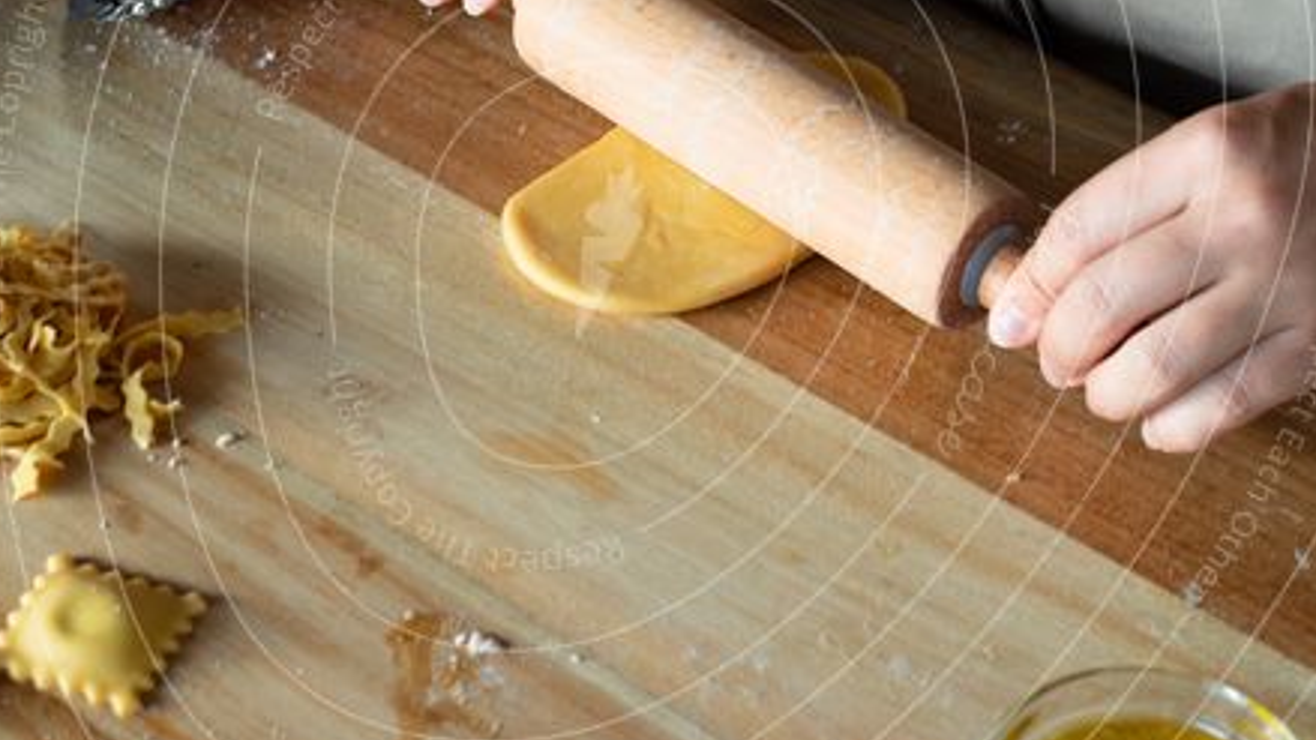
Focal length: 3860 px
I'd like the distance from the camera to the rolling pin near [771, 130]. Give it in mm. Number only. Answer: 1091
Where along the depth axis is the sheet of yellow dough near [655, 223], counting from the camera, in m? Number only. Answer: 1.138
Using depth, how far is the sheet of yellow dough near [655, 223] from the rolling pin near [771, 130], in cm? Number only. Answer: 6.2
